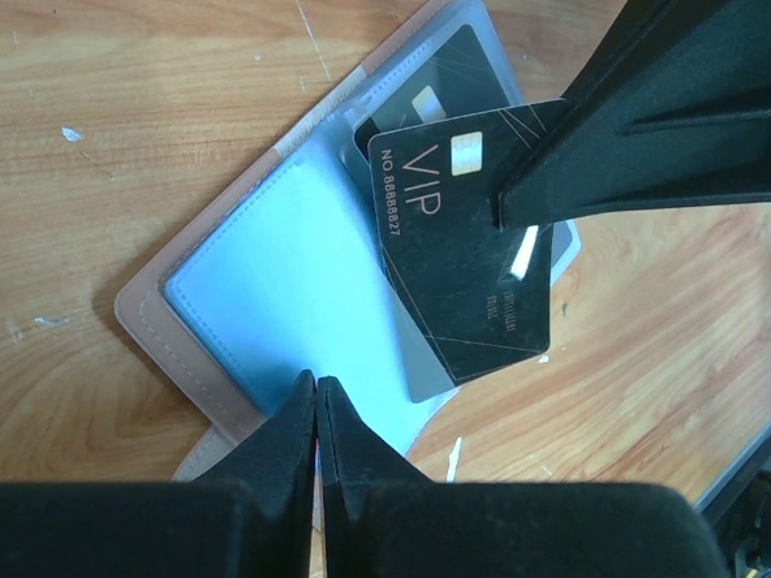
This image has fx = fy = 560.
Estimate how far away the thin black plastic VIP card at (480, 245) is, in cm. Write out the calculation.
Real span ~ 4.9 cm
Edge pixels: (385, 262), (551, 234)
Span in the image = sqrt((551 - 385)**2 + (262 - 234)**2) = 168 px
Depth = focal length * real span / span in the image = 560 * 4.9 / 168 = 16.3 cm
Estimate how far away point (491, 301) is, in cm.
17.1
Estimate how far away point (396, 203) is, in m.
0.15
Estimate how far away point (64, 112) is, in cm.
11.8
